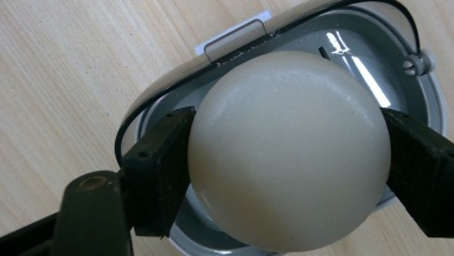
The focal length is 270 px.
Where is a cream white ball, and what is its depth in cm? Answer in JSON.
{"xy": [288, 150], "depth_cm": 7.7}
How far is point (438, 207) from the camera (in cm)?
6.9
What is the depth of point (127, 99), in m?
0.154
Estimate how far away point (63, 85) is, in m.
0.151
